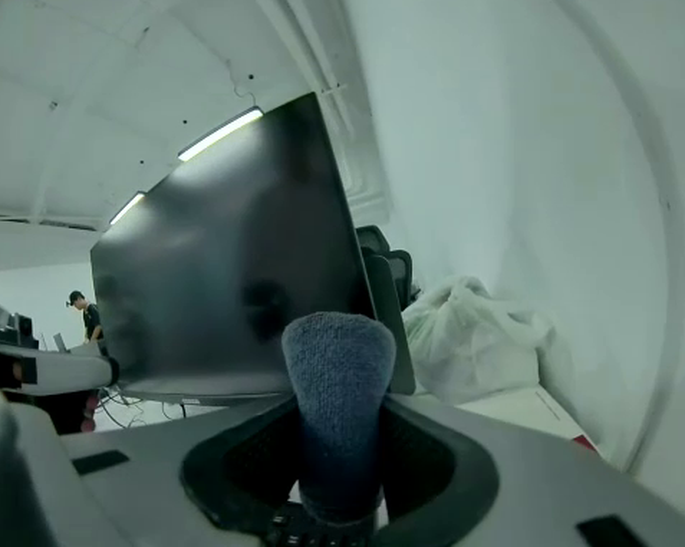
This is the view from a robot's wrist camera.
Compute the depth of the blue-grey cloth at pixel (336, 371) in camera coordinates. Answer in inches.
Approximately 3.1 in.
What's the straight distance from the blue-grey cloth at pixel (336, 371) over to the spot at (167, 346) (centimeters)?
Approximately 34.4 cm.
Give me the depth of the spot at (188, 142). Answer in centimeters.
Approximately 255.7 cm.
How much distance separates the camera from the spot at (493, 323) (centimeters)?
Approximately 30.2 cm.
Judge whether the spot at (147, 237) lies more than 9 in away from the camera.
Yes.
